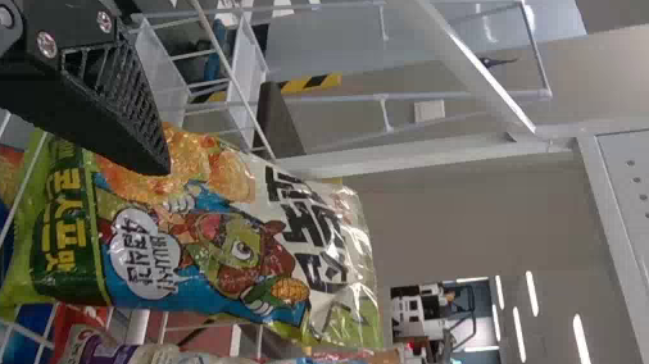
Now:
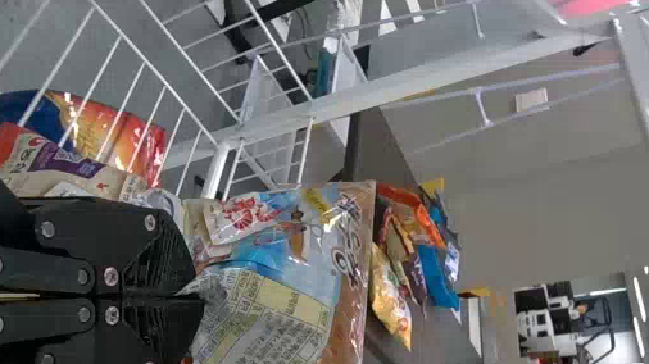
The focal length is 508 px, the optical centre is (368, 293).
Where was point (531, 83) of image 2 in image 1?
[434, 97]
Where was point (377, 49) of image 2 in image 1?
[275, 30]
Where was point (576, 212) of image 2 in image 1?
[462, 220]
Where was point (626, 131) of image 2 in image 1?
hidden
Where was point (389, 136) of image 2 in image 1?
[293, 134]
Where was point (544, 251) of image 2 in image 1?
[430, 254]
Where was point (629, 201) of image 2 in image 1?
[508, 215]
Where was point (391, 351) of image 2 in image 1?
hidden
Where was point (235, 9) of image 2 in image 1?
out of view
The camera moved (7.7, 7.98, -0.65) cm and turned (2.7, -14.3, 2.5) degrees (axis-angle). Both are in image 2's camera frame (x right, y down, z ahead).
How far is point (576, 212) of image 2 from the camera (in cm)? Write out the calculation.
Match in image 1: (462, 220)
Lens distortion: small
With the camera's turn undone = (462, 220) rotated by (-2.7, 14.3, -2.5) degrees = (598, 232)
Disparity in x = 598 - 576 = 22 px
Pixels from centre = 598 - 368 = 230 px
Depth = (focal length × move right - pixels from centre × move ahead) / disparity = (508 × 7.7 - 230 × (-0.65)) / 22 = (3911.6 - (-149.5)) / 22 = 4061.1 / 22 = 184.6 cm
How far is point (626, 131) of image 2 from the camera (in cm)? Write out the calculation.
Match in image 1: hidden, so can't triangulate
Estimated depth ≈ 164.0 cm
